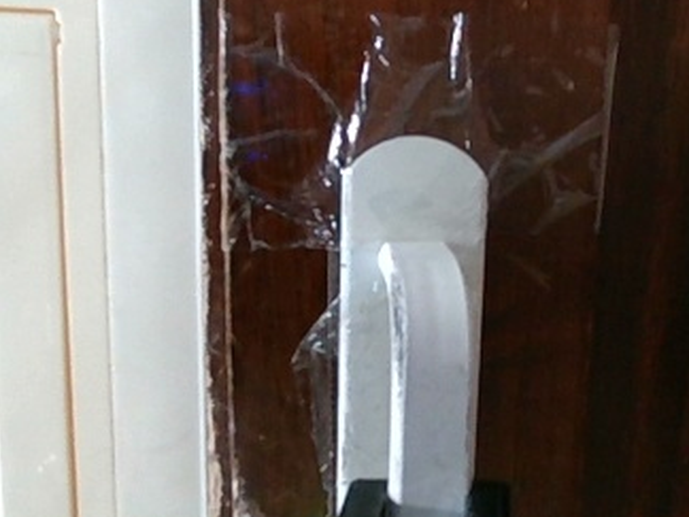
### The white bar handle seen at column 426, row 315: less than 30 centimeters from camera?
Yes

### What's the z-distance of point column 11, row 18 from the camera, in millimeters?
Point column 11, row 18 is at a depth of 250 millimeters.

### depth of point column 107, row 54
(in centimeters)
Along the camera's viewing axis, point column 107, row 54 is 25.3 centimeters out.

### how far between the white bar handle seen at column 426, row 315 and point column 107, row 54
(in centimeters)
The distance separating the white bar handle seen at column 426, row 315 and point column 107, row 54 is roughly 15.1 centimeters.

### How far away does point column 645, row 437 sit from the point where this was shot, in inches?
In camera coordinates, point column 645, row 437 has a depth of 11.0 inches.

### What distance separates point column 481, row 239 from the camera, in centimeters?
The estimated depth of point column 481, row 239 from the camera is 17.0 centimeters.

